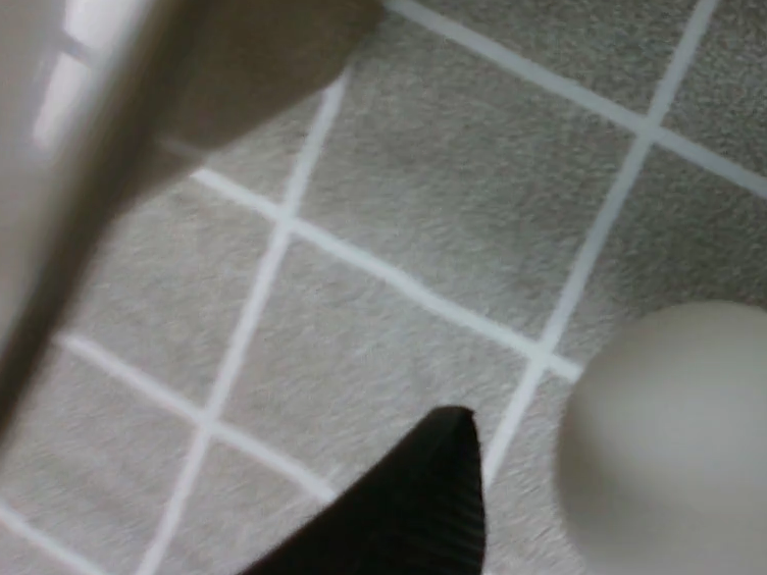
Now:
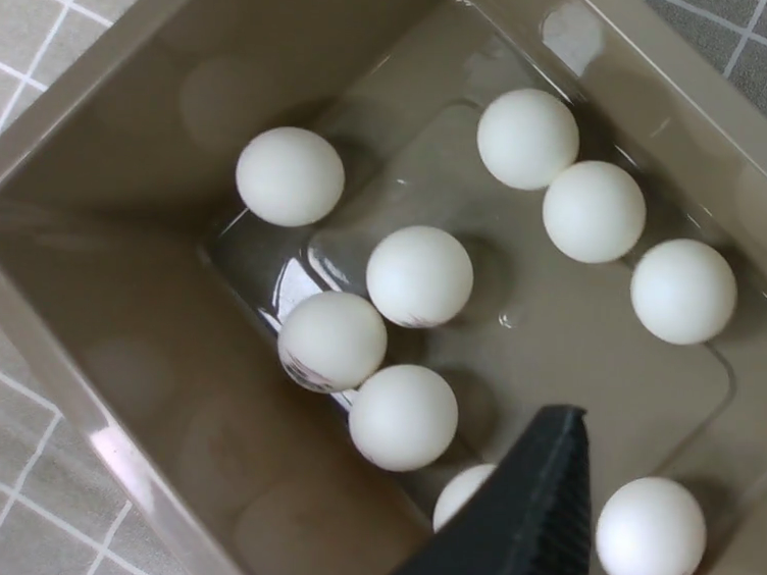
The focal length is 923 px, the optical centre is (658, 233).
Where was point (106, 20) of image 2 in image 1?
out of view
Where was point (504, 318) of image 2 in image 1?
out of view
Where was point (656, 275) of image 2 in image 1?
out of view
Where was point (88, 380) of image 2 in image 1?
out of view
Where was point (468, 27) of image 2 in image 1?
out of view
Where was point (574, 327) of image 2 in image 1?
out of view
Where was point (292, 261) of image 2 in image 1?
out of view
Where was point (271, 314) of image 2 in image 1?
out of view
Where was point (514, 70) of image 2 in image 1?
out of view
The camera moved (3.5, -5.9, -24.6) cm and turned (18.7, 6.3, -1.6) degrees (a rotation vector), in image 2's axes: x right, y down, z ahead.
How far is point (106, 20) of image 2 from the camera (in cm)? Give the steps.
In image 1: out of view, so can't triangulate
Depth ≈ 42.4 cm
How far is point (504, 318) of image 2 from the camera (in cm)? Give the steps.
In image 1: out of view, so can't triangulate
Depth ≈ 38.7 cm
